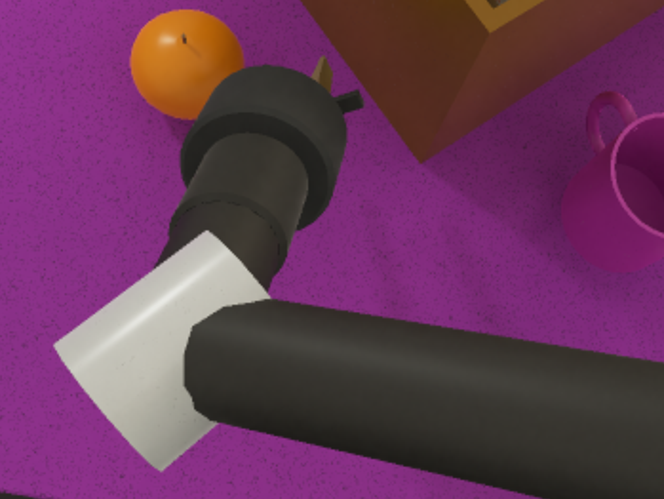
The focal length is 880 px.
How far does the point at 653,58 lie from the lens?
0.707 m

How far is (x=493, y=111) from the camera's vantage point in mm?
663

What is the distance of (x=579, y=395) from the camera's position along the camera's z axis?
272mm

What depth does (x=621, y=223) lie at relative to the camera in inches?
22.73

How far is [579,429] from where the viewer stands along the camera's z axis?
0.269 m

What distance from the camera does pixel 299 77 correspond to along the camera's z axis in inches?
19.50
